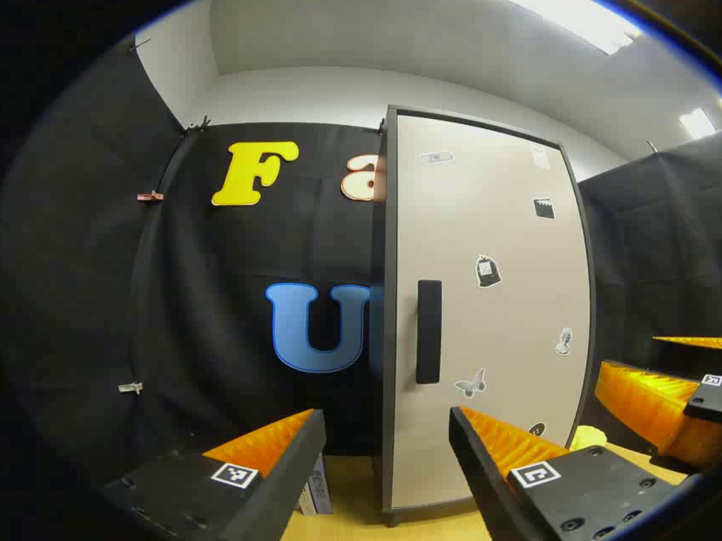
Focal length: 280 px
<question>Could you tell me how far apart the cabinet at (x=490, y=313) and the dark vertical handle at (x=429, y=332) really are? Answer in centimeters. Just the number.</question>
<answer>10.7</answer>
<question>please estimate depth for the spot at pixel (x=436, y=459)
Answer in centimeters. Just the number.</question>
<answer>30.7</answer>
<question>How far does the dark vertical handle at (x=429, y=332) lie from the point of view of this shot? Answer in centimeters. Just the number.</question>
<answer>31.0</answer>
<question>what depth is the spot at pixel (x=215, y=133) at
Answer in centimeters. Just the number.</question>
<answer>89.6</answer>
